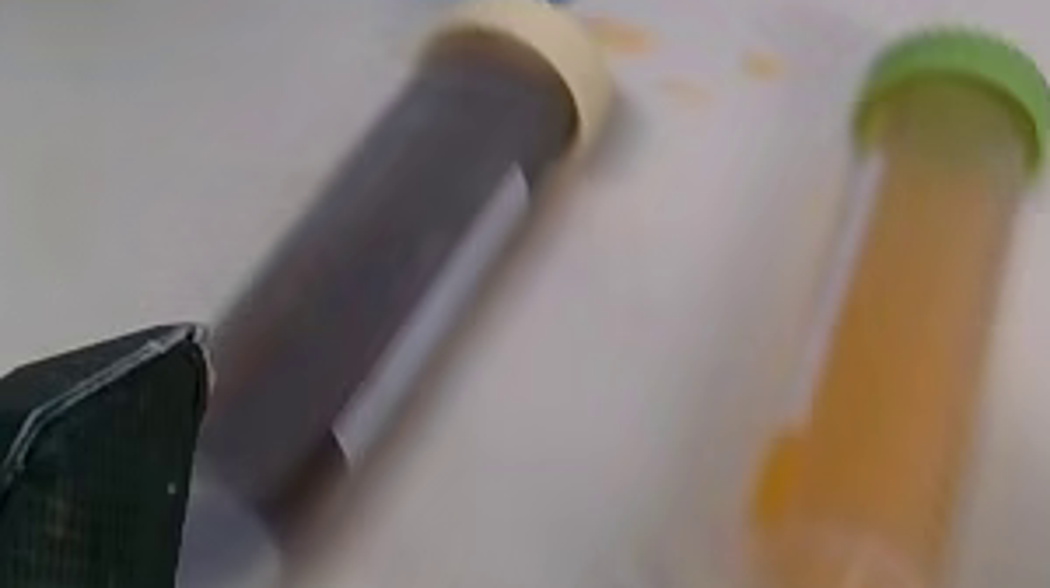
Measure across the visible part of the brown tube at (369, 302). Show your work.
Real size ≈ 3.0 cm
Endpoints: (281, 237), (435, 352)
Size in the image = √((435 - 281)² + (352 - 237)²) = 192 px
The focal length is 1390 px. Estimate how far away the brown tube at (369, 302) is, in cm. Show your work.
Distance = focal length · real size / size in the image = 1390 · 3.0 / 192 = 21.7 cm
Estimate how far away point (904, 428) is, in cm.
19.4
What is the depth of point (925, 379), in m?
0.200
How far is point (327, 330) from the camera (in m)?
0.195
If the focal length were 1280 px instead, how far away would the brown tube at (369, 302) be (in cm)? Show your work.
Distance = focal length · real size / size in the image = 1280 · 3.0 / 192 = 20.0 cm
